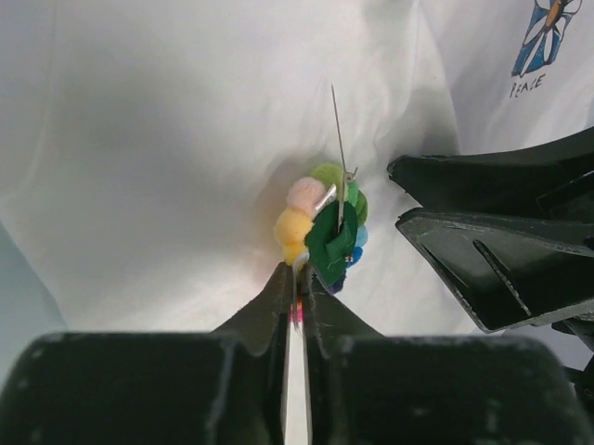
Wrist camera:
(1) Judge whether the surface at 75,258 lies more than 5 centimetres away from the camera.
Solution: yep
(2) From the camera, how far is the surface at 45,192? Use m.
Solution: 0.094 metres
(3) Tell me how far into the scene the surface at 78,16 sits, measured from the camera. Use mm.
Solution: 83 millimetres
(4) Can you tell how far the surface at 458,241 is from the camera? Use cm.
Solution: 16.8 centimetres
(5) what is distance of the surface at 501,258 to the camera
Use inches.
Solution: 6.8 inches
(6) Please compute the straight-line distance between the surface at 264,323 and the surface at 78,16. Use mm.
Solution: 83 millimetres
